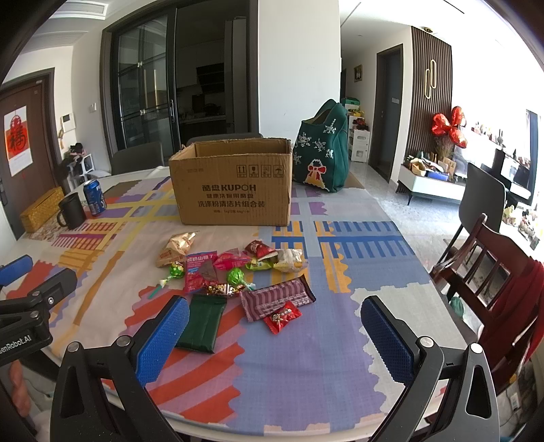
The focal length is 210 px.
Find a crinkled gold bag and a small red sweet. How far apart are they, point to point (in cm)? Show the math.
Crinkled gold bag: at (177, 248), depth ≈ 31.3 cm
Small red sweet: at (282, 316), depth ≈ 23.6 cm
Difference across the image ≈ 18.3 cm
Depth difference = 31.3 - 23.6 = 7.7 cm
Distance = √(difference across the image² + depth difference²) = √(18.3² + 7.7²) = 19.9 cm
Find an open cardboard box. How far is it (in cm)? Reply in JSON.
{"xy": [235, 190], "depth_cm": 36.7}
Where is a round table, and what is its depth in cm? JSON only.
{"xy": [340, 340], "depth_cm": 21.9}
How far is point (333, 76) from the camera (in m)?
1.14
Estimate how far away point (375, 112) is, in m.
2.79
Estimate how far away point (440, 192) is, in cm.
189.3
